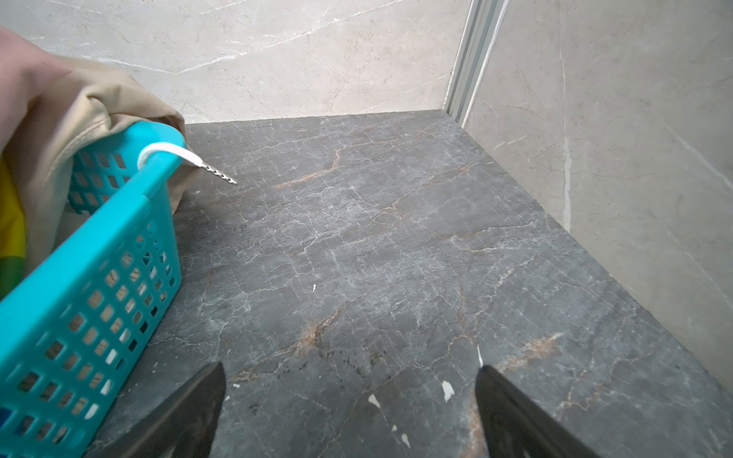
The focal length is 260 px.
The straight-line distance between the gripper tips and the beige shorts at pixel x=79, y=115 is 7.3 inches.
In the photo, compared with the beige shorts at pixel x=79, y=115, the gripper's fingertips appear lower.
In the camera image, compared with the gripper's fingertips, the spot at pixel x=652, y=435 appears lower.
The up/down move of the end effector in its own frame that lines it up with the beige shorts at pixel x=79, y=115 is 3.0 inches up.
